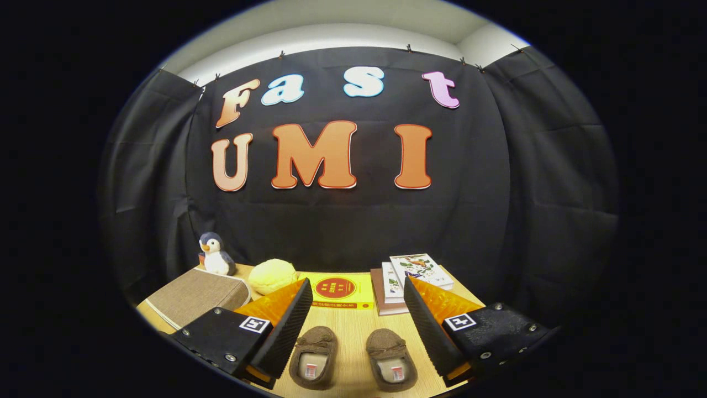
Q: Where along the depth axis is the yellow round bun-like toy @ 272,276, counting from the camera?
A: 0.470 m.
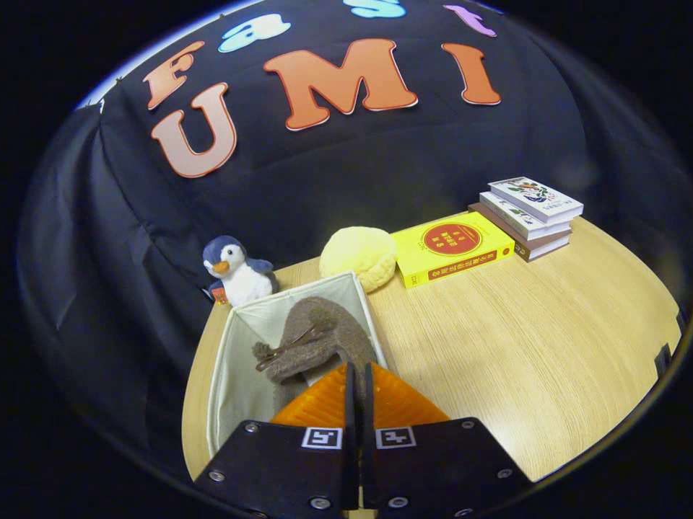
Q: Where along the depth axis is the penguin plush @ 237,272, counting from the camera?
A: 0.506 m.
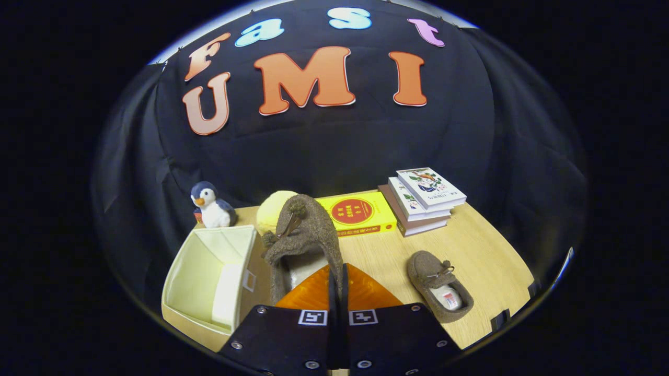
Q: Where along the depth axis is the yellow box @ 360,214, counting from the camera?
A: 0.518 m.
